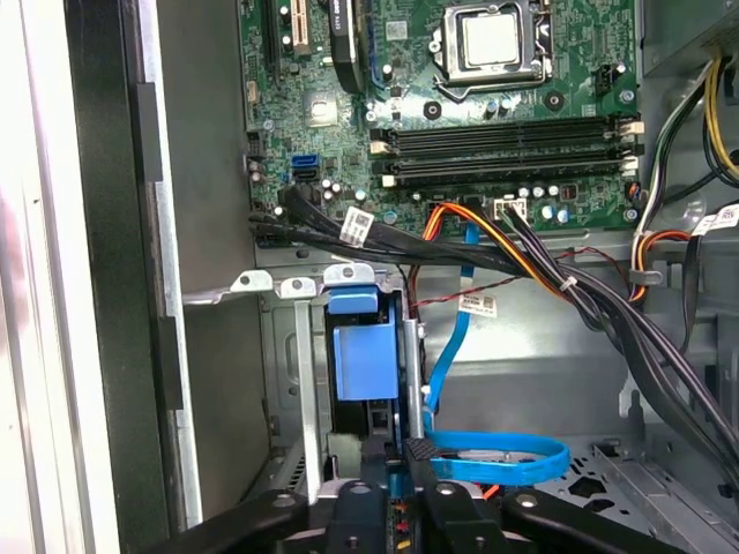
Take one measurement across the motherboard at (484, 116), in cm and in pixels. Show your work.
Real size ≈ 24.2 cm
Endpoints: (246, 116), (637, 116)
Size in the image = 637 - 246 = 391 px
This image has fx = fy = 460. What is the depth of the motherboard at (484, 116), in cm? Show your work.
Distance from the camera = focal length * real size / size in the image = 460 * 24.2 / 391 = 28.5 cm
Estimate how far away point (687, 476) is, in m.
0.256
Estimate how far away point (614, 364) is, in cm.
30.9
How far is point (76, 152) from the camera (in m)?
0.146
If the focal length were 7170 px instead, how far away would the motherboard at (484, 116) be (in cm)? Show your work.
Distance from the camera = focal length * real size / size in the image = 7170 * 24.2 / 391 = 443.8 cm
